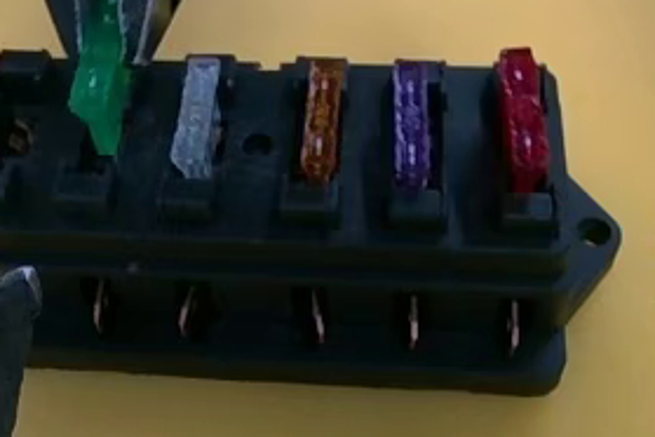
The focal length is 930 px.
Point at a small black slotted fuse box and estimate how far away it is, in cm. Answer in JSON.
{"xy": [311, 219], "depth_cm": 12.8}
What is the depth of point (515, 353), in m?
0.137
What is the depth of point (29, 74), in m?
0.141
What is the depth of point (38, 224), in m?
0.132
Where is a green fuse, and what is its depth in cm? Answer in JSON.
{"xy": [104, 76], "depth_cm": 12.2}
